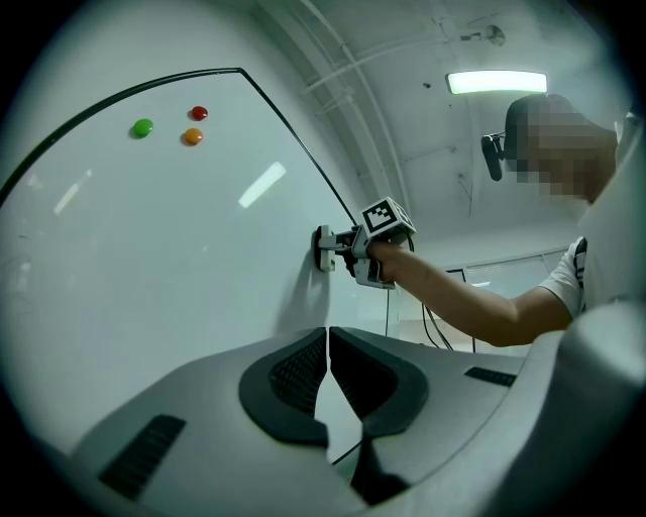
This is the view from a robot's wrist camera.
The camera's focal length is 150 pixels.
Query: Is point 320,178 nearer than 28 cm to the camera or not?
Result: nope
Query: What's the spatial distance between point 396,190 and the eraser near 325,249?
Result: roughly 244.9 cm
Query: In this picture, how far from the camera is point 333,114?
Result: roughly 151.8 cm
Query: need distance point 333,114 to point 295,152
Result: roughly 191.1 cm
